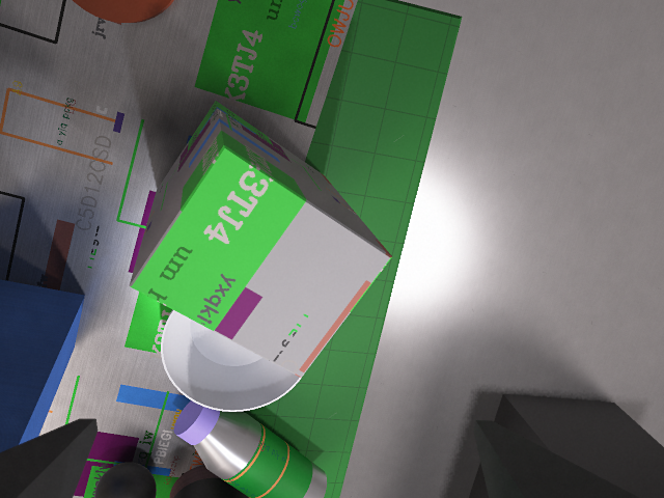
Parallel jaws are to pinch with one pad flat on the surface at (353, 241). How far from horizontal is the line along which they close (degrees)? 89
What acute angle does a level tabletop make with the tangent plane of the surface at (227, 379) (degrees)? 49
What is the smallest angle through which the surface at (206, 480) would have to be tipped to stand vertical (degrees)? 1
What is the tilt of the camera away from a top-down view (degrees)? 23
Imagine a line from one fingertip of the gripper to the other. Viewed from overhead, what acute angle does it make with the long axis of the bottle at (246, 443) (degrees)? 46
